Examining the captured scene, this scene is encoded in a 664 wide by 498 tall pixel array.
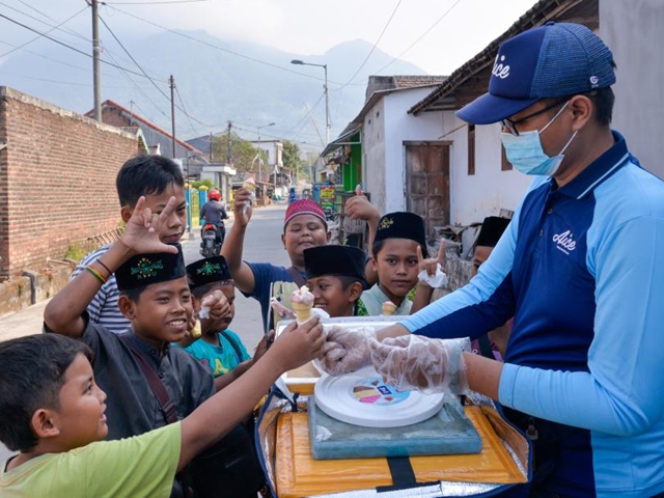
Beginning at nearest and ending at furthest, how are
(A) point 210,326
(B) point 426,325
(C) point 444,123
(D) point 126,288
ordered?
1. (B) point 426,325
2. (D) point 126,288
3. (A) point 210,326
4. (C) point 444,123

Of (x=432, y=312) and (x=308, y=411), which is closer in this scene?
(x=308, y=411)

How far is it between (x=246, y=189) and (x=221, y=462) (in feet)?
6.33

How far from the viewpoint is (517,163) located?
5.53ft

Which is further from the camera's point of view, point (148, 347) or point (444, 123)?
point (444, 123)

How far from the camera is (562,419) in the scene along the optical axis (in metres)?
1.31

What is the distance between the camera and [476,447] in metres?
1.38

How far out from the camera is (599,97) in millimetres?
1461

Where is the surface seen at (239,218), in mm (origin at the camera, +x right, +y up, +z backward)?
(-553, 182, -3541)

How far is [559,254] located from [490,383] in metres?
0.36

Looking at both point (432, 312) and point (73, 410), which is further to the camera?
point (432, 312)

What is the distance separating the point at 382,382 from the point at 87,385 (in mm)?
809

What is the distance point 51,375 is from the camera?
1.54 meters

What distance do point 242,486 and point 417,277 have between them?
1571mm

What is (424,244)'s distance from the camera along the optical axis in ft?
11.3

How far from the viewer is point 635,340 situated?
48.6 inches

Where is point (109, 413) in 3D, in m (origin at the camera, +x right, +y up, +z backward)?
(-0.72, -0.53, -1.91)

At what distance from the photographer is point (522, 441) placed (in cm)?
141

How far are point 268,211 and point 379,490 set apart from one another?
40929 mm

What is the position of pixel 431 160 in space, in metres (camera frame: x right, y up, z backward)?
(2.38, 2.13, -14.35)

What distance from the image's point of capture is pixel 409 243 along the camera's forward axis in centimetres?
332

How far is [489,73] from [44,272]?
866cm

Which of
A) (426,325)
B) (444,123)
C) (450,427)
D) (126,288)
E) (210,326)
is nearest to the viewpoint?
(450,427)
